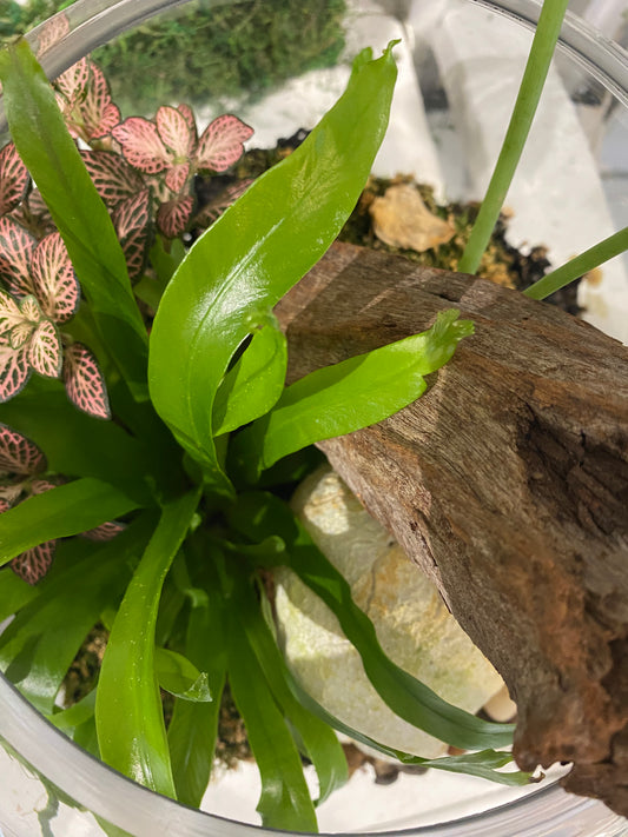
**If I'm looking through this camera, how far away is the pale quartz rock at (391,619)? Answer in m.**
0.34 m

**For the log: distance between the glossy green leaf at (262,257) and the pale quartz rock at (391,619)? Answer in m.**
0.14 m

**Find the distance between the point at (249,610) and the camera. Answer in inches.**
14 in

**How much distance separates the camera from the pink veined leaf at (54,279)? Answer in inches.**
11 in

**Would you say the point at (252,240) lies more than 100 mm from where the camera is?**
yep

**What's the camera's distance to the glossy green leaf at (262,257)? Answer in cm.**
26 cm

